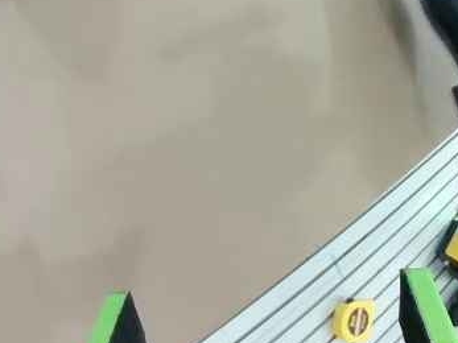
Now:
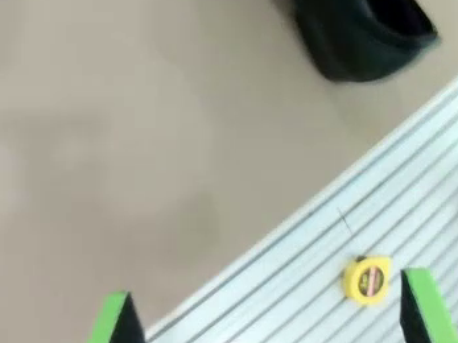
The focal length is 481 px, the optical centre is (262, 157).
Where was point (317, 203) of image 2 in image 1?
[315, 248]
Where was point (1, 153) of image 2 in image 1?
[92, 162]
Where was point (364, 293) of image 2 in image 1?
[352, 332]
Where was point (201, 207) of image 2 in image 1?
[255, 231]
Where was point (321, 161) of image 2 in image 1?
[345, 201]
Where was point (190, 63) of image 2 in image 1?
[254, 107]
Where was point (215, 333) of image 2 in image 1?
out of view
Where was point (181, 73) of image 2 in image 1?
[247, 114]
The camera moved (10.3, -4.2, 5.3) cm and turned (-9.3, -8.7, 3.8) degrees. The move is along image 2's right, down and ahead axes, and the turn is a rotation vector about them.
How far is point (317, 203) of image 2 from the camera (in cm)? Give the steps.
Same point in image 1: (315, 248)
Lens distortion: small
With the camera's turn undone = (315, 248) rotated by (9.3, 8.7, -3.8) degrees = (393, 164)
Disparity in x = 393 - 317 = 76 px
Pixels from centre = 393 - 262 = 131 px
Depth = (focal length * move right - pixels from centre * move ahead) / disparity = (481 * 10.3 - 131 * 5.3) / 76 = (4954.3 - 694.3) / 76 = 4260 / 76 = 56.1 cm
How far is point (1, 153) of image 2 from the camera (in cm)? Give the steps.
Same point in image 1: (92, 162)
Lens distortion: too large to triangulate
Depth ≈ 29.2 cm
